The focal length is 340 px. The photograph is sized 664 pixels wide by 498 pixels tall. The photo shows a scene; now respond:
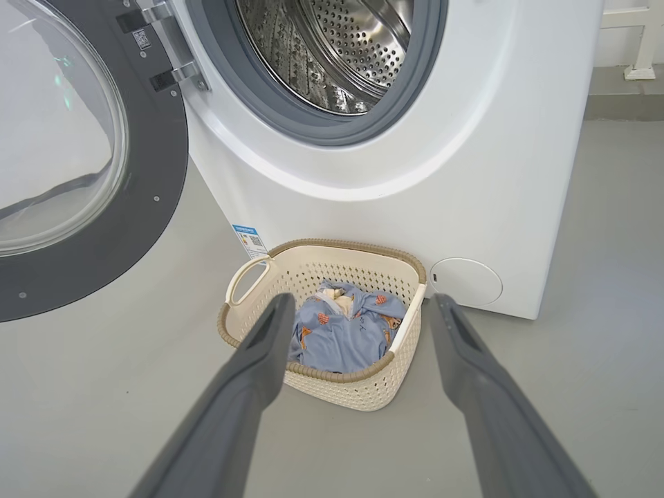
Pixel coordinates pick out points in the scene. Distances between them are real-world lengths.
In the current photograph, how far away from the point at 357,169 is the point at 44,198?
0.399 metres

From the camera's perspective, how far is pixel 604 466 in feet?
1.152

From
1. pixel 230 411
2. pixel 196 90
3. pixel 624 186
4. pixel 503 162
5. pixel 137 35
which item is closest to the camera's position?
pixel 230 411

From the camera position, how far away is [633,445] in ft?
1.167

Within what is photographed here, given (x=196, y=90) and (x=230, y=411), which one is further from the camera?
(x=196, y=90)

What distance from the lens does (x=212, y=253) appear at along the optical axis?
867 millimetres

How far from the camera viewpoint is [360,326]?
500 mm

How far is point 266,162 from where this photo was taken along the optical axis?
544mm

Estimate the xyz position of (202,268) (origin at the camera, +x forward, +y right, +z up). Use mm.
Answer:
(830, -307, -48)

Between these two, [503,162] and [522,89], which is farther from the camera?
[503,162]

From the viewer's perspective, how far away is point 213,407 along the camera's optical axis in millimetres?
65

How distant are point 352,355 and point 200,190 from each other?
881mm

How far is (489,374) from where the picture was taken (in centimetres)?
7.1

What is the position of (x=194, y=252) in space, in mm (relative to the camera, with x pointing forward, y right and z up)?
(890, -350, -11)

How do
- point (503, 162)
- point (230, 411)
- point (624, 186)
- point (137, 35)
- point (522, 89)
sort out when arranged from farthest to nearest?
point (624, 186), point (137, 35), point (503, 162), point (522, 89), point (230, 411)

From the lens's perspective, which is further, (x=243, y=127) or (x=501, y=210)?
(x=243, y=127)

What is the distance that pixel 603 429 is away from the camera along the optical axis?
37.5 centimetres

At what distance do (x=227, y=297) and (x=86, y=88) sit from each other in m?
0.318

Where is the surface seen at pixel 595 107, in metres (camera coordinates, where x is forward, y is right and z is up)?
(0.832, 0.675, 0.364)

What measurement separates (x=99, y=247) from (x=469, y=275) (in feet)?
1.668

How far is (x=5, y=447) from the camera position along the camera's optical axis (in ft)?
1.968

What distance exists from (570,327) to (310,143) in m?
0.458

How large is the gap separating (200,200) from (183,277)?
35.5 centimetres
